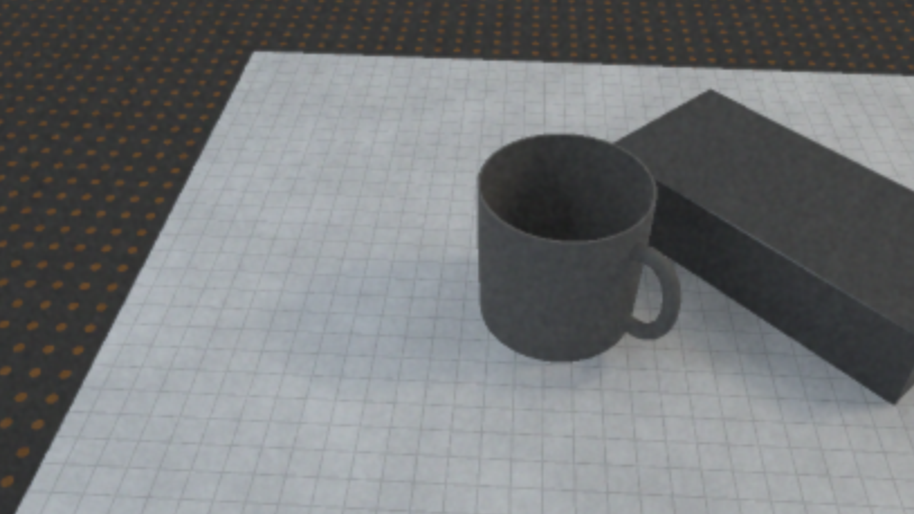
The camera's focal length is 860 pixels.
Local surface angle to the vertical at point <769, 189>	90°
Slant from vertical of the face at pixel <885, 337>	0°
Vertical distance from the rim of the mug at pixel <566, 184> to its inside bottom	9.3 centimetres
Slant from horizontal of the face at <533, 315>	88°
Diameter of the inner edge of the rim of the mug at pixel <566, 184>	9.5 centimetres
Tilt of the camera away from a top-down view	47°
